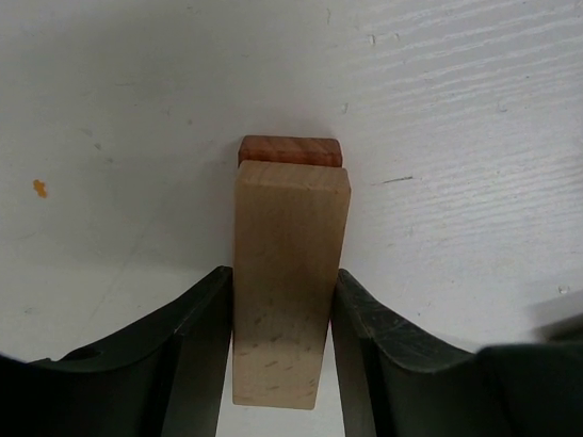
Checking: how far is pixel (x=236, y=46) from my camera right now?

It's 116 mm away.

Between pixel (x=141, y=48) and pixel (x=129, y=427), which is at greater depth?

Pixel (x=141, y=48), it's more distant.

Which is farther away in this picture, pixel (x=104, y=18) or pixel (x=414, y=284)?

Pixel (x=414, y=284) sits farther back.

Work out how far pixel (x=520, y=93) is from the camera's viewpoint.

It's 121 mm away.

